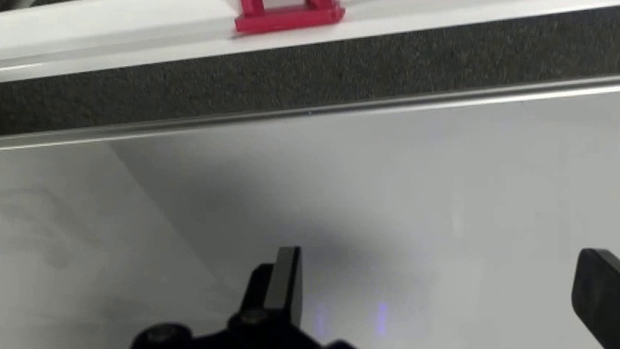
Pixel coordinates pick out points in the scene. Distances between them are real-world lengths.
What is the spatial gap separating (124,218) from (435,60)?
1212 mm

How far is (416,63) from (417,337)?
1.269m

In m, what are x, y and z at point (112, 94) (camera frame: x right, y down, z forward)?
(-0.673, -0.270, 1.784)

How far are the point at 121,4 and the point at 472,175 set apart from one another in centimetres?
55.5

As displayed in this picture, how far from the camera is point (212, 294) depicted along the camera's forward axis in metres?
0.464

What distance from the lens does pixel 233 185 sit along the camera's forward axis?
0.536 m

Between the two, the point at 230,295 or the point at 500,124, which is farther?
the point at 500,124

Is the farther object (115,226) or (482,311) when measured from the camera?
(115,226)

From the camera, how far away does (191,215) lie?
526mm

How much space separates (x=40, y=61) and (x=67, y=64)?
46mm

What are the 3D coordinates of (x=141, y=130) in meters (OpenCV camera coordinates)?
(-0.199, -0.052, 0.613)

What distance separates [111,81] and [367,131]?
1428 mm

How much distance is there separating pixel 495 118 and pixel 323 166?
0.184 meters

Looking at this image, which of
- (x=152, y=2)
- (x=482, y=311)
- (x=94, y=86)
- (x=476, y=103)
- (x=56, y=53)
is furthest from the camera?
(x=94, y=86)

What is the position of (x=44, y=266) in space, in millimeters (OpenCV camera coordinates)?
(-272, 95, 528)

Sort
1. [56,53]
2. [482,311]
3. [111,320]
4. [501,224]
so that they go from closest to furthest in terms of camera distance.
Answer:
[482,311]
[501,224]
[111,320]
[56,53]

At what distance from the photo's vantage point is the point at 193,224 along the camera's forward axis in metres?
0.518

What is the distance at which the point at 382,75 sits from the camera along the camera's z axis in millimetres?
1593

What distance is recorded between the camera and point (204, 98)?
68.79 inches

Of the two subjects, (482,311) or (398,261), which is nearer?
(482,311)

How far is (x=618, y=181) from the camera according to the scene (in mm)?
437

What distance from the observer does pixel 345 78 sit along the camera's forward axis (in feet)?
5.314

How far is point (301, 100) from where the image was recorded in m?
1.703
